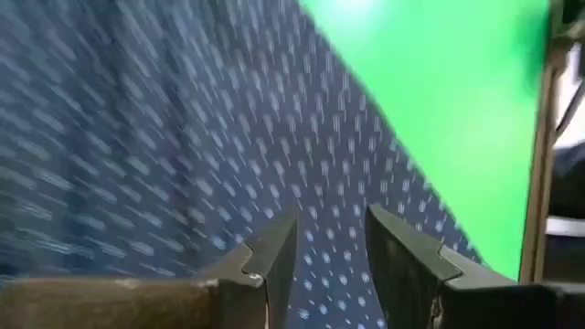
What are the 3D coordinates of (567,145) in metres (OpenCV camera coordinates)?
(0.236, -0.019, 0.254)

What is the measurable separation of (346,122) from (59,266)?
0.624 feet

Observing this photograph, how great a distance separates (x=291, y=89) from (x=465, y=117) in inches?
5.85

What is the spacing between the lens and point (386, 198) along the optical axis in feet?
0.66

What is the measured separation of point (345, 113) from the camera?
0.21 m

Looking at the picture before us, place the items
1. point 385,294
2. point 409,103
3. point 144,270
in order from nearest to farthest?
point 385,294 < point 144,270 < point 409,103

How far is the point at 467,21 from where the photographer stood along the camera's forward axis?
0.26m

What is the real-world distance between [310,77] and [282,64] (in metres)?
0.02

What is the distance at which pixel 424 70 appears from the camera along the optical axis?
23.9 centimetres

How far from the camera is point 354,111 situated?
0.21 metres

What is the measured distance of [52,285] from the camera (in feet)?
0.12

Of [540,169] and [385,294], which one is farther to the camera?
[540,169]

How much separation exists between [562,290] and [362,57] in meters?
0.22

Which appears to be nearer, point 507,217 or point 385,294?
point 385,294

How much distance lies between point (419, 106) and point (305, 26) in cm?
10.6

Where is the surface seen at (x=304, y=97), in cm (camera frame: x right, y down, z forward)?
(0.7, -4.7, 20.1)

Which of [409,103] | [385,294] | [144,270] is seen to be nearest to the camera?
[385,294]

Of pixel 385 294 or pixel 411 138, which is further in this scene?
pixel 411 138

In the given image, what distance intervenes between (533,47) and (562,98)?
0.176 feet

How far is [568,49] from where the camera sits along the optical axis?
10.38 inches

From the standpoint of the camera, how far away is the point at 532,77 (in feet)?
0.87

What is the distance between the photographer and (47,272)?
0.519 ft

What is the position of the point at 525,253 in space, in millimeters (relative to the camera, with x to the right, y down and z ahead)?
(181, 68, 231)
